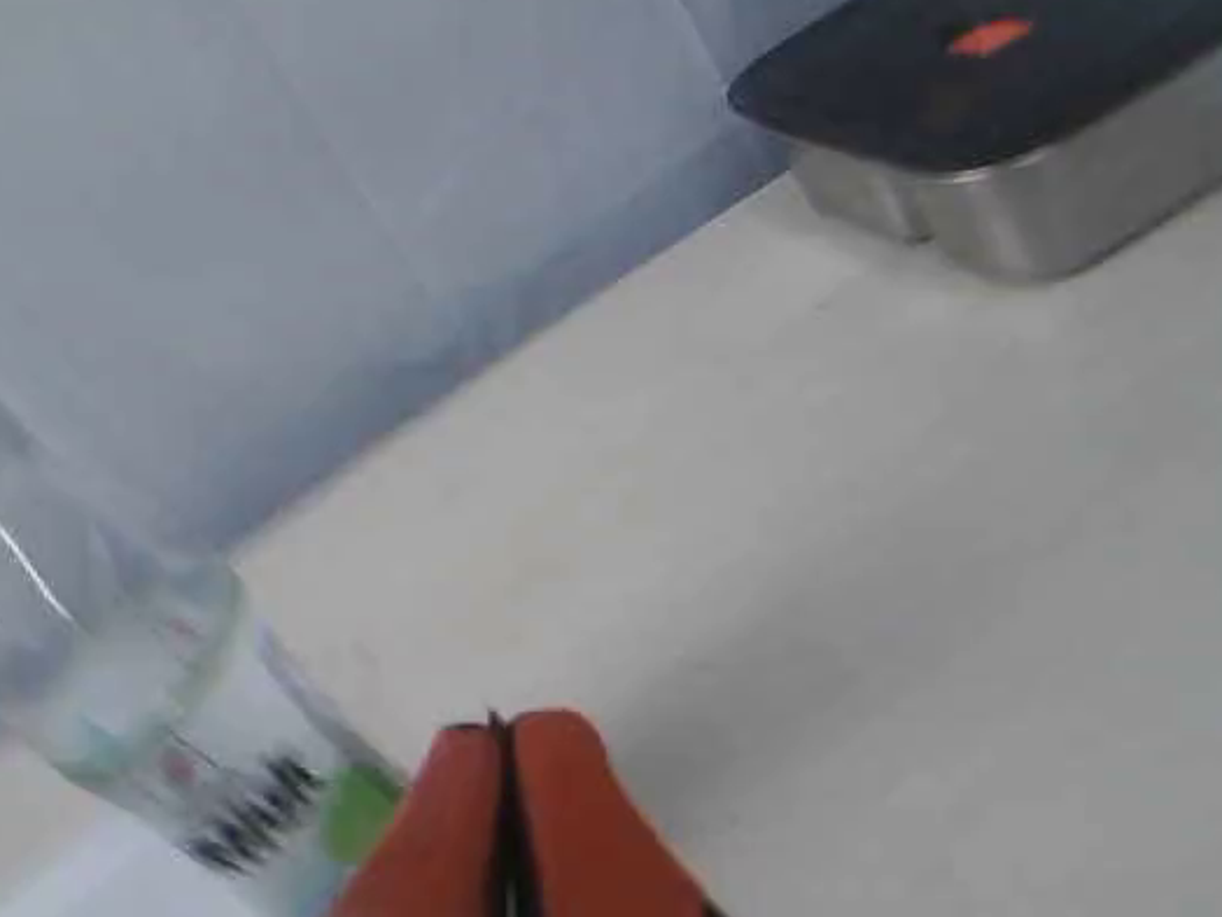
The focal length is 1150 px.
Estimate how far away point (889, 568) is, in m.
0.406
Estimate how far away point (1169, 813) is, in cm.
29.4
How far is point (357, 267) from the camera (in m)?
0.732
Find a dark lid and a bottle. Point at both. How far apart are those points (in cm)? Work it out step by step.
Dark lid: pixel (887, 78), depth ≈ 55.1 cm
Bottle: pixel (129, 659), depth ≈ 29.9 cm
Difference in the image plane ≈ 36.9 cm
Depth difference = 55.1 − 29.9 = 25.2 cm
Total distance = √(difference in the image plane² + depth difference²) = √(36.9² + 25.2²) = 44.7 cm
